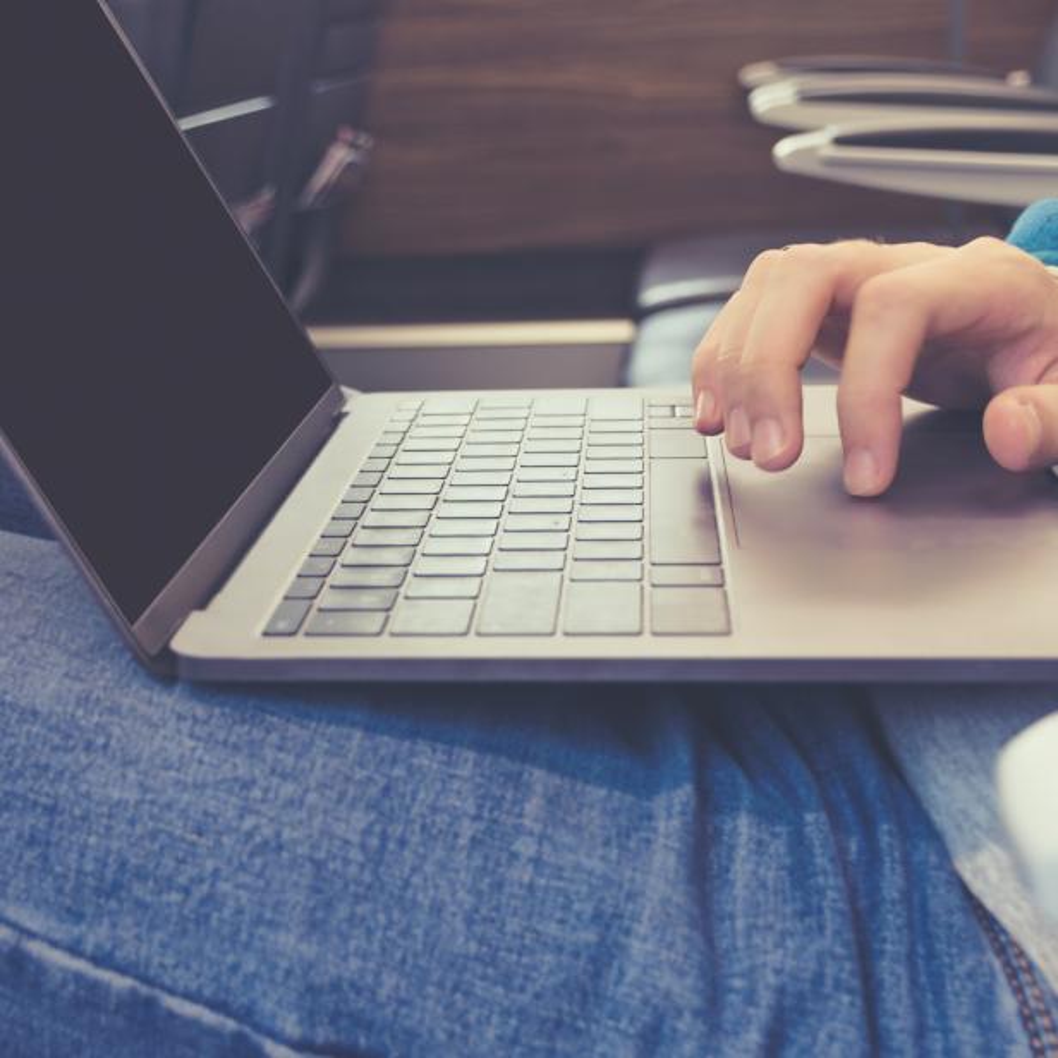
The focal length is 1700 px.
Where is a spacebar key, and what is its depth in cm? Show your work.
Position in the image: (682, 514)
Endpoints: (677, 459), (687, 564)
Apparent span = √((687 − 677)² + (564 − 459)²) = 105 px
Physical span ≈ 2.9 cm
Depth = focal length × physical span / apparent span = 1700 × 2.9 / 105 = 47.0 cm
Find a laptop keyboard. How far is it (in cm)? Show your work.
Position in the image: (519, 528)
Endpoints: (306, 559), (711, 504)
Apparent span = √((711 − 306)² + (559 − 504)²) = 409 px
Physical span ≈ 11.1 cm
Depth = focal length × physical span / apparent span = 1700 × 11.1 / 409 = 46.1 cm
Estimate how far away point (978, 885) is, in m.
0.373
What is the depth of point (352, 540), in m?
0.461
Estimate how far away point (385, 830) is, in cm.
37.8
